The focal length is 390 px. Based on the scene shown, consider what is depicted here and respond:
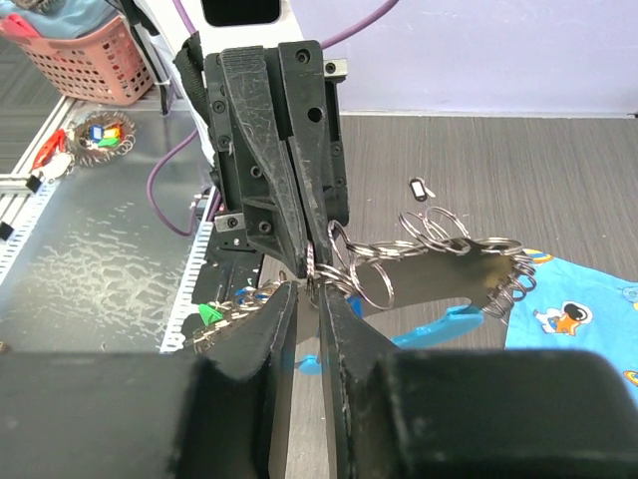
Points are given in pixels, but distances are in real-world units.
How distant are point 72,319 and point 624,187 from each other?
0.96 meters

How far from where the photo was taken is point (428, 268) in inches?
6.44

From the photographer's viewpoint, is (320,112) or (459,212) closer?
(320,112)

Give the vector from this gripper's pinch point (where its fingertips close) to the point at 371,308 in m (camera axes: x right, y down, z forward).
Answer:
(0.026, 0.009, 0.011)

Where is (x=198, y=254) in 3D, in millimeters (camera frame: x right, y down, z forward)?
(-199, 19, 679)

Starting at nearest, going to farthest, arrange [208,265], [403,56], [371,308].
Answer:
[371,308]
[208,265]
[403,56]

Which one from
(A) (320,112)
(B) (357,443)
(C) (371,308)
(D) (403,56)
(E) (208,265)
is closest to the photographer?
(B) (357,443)

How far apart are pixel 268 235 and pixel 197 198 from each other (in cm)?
57.0

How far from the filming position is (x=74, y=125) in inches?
35.10

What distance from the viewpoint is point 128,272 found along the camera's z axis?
2.212 ft

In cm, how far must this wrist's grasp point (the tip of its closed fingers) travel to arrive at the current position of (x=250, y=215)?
7.7

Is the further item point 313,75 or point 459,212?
point 459,212

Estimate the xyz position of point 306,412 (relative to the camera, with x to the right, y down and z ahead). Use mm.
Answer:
(-10, 230, 533)

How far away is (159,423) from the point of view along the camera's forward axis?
0.103 ft

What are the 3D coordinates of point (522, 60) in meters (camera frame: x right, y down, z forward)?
(0.395, -0.346, 0.732)

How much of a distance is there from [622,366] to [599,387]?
0.60 metres

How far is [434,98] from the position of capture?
82.8cm

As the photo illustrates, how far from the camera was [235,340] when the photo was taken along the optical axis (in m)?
0.09

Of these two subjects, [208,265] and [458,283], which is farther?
[208,265]

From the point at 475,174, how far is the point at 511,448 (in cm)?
74.9

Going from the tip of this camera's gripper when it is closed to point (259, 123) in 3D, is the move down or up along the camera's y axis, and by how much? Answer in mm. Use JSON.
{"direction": "up", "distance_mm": 75}

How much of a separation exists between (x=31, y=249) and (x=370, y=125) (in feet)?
2.28

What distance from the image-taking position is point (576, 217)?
25.35 inches

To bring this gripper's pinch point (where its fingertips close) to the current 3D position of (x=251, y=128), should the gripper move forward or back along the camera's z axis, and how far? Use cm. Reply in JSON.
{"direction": "forward", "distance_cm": 3.4}

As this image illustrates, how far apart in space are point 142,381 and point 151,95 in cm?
102.8

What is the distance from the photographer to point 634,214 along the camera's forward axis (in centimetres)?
63.5

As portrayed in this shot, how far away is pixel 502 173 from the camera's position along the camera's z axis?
0.70 metres
